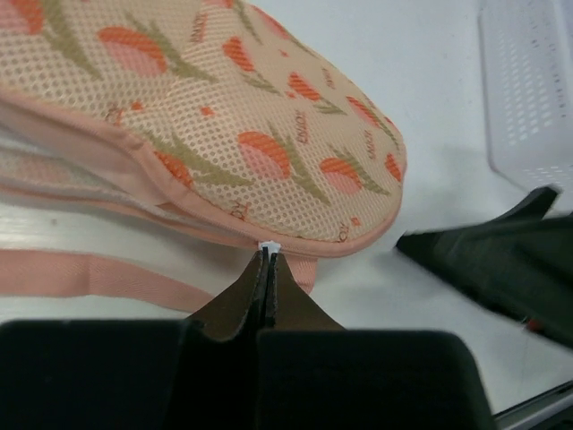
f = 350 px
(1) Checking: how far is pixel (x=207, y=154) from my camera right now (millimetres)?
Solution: 149 millimetres
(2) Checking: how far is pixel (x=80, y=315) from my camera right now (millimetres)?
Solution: 170 millimetres
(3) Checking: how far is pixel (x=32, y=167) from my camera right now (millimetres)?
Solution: 151 millimetres
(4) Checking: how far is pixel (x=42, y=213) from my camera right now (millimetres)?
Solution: 171 millimetres
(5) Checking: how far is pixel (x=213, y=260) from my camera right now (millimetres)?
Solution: 212 millimetres
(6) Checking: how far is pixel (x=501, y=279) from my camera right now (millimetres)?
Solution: 156 millimetres
